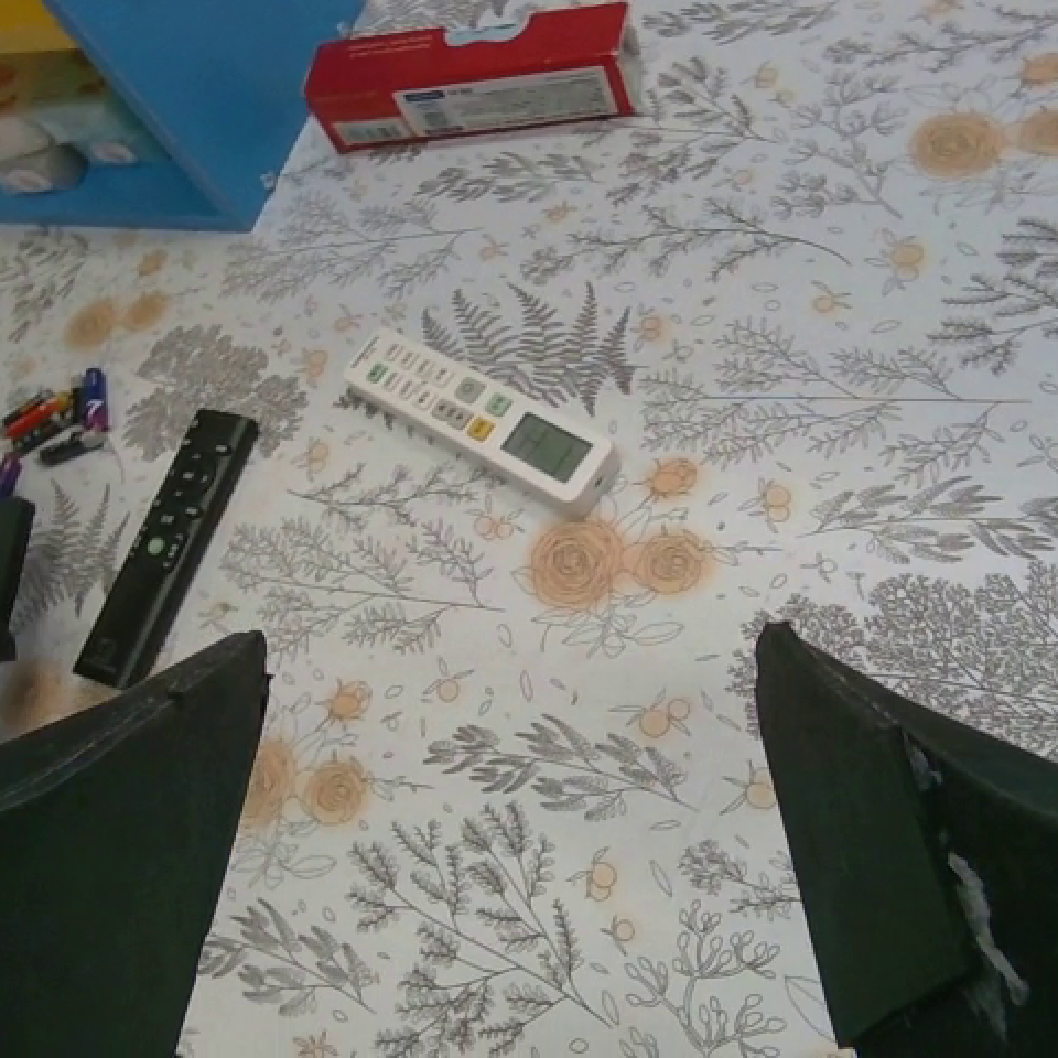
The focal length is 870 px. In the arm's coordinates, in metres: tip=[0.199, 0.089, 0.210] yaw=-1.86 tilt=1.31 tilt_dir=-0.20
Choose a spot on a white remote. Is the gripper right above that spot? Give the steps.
White remote: pixel (479, 419)
Where the gripper would land: (684, 802)
Error right in the image: about -0.077 m
Error up in the image: about 0.168 m
Image right, in the arm's axes = (cos(yaw), sin(yaw)) = (cos(-1.86), sin(-1.86)) = (-0.285, -0.958)
Image up, in the arm's axes = (-sin(yaw), cos(yaw)) = (0.958, -0.285)
Move = error right * image right + error up * image up = -0.077 * (-0.285, -0.958) + 0.168 * (0.958, -0.285) = (0.183, 0.026) m
Goal = tip + move = (0.199, 0.089) + (0.183, 0.026) = (0.382, 0.115) m
Length of the move = sqrt(0.183^2 + 0.026^2) = 0.185 m
Lined up (within 0.02 m)? 0.185 >= 0.02, so no
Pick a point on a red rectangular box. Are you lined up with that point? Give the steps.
Red rectangular box: pixel (468, 76)
Where the gripper would land: (684, 802)
Error right in the image: about -0.079 m
Error up in the image: about 0.368 m
Image right, in the arm's axes = (cos(yaw), sin(yaw)) = (cos(-1.86), sin(-1.86)) = (-0.285, -0.958)
Image up, in the arm's axes = (-sin(yaw), cos(yaw)) = (0.958, -0.285)
Move = error right * image right + error up * image up = -0.079 * (-0.285, -0.958) + 0.368 * (0.958, -0.285) = (0.375, -0.029) m
Goal = tip + move = (0.199, 0.089) + (0.375, -0.029) = (0.574, 0.060) m
Length of the move = sqrt(0.375^2 + (-0.029)^2) = 0.376 m
Lined up (within 0.02 m)? 0.376 >= 0.02, so no
